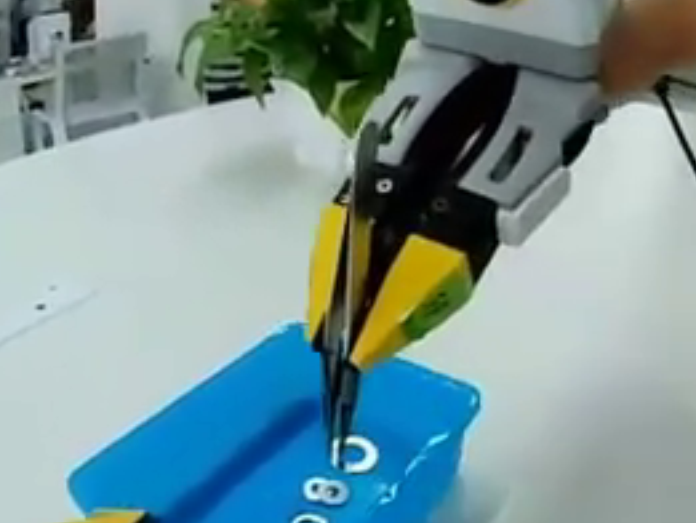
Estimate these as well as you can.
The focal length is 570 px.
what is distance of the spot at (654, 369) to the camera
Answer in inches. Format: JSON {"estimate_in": 13.9}
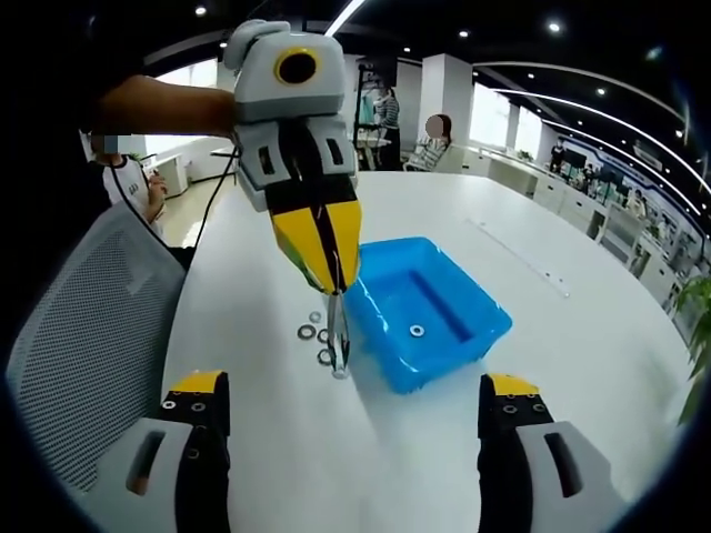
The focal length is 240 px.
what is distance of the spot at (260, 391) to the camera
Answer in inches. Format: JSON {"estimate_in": 6.8}
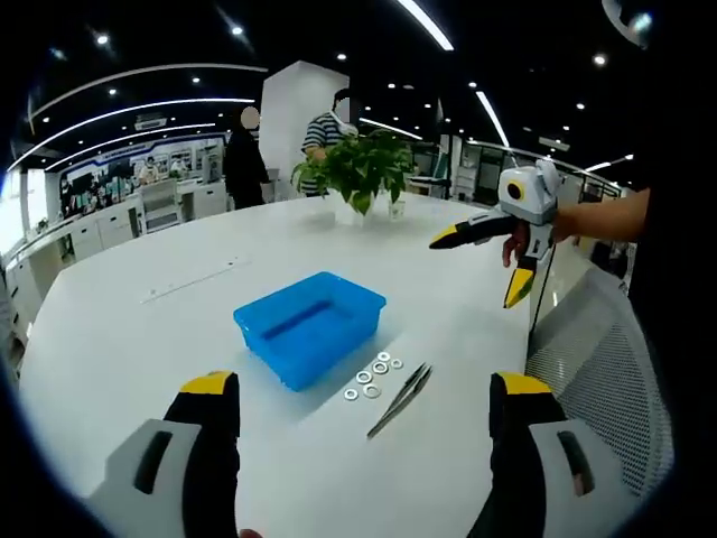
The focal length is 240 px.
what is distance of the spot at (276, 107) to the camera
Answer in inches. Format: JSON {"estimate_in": 110.5}
